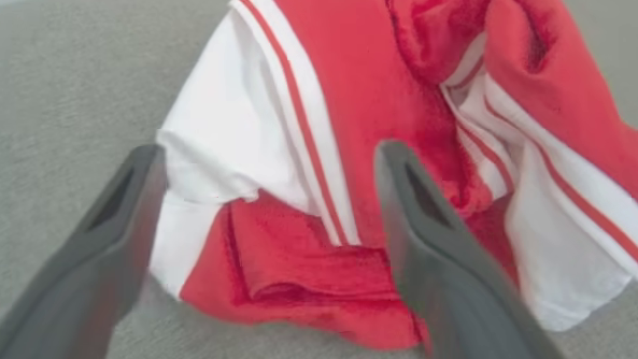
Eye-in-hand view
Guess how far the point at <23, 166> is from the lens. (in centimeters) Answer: 22.7
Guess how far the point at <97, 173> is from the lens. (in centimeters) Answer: 23.3
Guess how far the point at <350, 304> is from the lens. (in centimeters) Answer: 19.9
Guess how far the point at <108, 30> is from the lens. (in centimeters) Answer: 28.4
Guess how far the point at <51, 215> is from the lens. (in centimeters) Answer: 21.8
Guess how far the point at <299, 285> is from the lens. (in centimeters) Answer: 19.4
